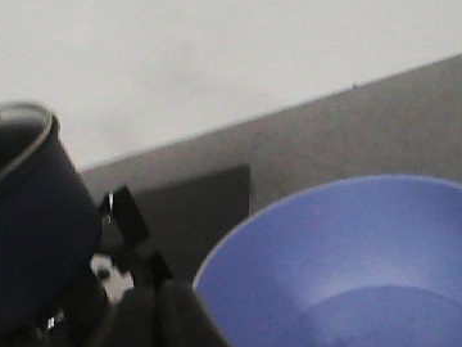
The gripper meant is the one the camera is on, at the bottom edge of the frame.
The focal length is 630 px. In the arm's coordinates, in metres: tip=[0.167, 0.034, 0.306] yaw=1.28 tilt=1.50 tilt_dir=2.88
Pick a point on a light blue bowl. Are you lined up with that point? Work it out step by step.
Light blue bowl: at (376, 298)
Going straight down, the gripper lands: below the picture
Offset right in the picture ≈ 0.057 m
Offset up in the picture ≈ 0.175 m
Picture right, in the arm's axes = (cos(yaw), sin(yaw)) = (cos(1.28), sin(1.28)) = (0.287, 0.958)
Picture up, in the arm's axes = (-sin(yaw), cos(yaw)) = (-0.958, 0.287)
Move = offset right × picture right + offset up × picture up = 0.057 × (0.287, 0.958) + 0.175 × (-0.958, 0.287) = (-0.151, 0.105) m
Goal = tip + move = (0.167, 0.034) + (-0.151, 0.105) = (0.016, 0.139) m
Distance to move = √((-0.151)² + 0.105²) = 0.184 m
Lined up (within 0.02 m)? 0.184 ≥ 0.02, so no
